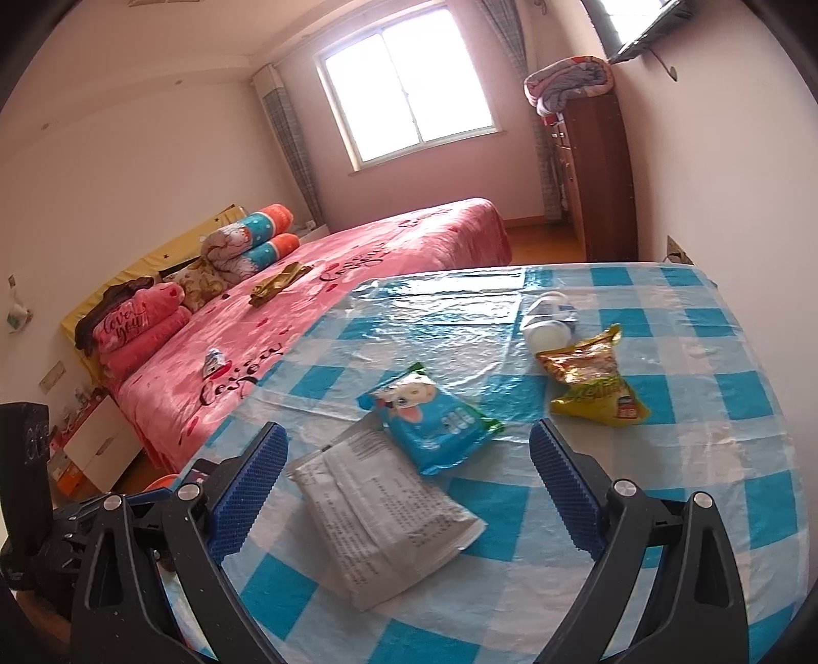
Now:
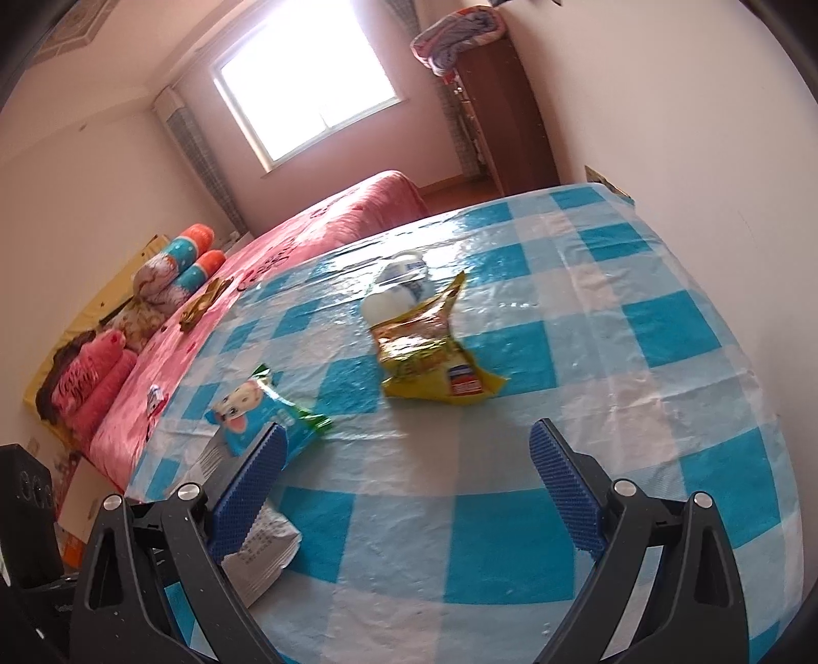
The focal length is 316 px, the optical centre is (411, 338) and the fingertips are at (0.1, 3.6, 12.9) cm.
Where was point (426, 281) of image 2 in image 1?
[577, 324]
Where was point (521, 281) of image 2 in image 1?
[646, 341]
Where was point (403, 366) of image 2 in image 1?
[588, 389]
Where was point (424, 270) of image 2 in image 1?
[574, 314]
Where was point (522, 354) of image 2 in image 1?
[651, 397]
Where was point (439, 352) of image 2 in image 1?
[614, 384]
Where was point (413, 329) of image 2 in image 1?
[590, 363]
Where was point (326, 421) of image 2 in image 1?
[499, 425]
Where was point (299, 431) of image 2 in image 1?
[477, 430]
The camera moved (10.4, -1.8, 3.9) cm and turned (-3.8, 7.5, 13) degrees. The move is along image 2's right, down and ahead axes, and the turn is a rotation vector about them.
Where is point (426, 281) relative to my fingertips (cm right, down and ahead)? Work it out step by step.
Same point in image 1: (577, 324)
Lens distortion: too large to triangulate
Depth by eye ~ 26.1 cm
Right of the camera = (x - centre x) * depth / focal length = (426 - 411) * 26.1 / 316 = 1.2 cm
Down from the camera = (y - centre y) * depth / focal length = (281 - 338) * 26.1 / 316 = -4.7 cm
From the fingertips = (right, down, depth) - fingertips = (1.2, -4.7, 26.1) - (0.1, 3.6, 12.9) = (1.1, -8.3, 13.2) cm
Is that point where the fingertips would close? no
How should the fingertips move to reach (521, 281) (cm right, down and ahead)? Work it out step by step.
Same point in image 1: (646, 341)
Lens distortion: too large to triangulate
Depth by eye ~ 23.5 cm
Right of the camera ~ 8.6 cm
Down from the camera ~ -4.4 cm
From the fingertips = (right, down, depth) - fingertips = (8.6, -4.4, 23.5) - (0.1, 3.6, 12.9) = (8.5, -8.0, 10.6) cm
Is that point where the fingertips would close? no
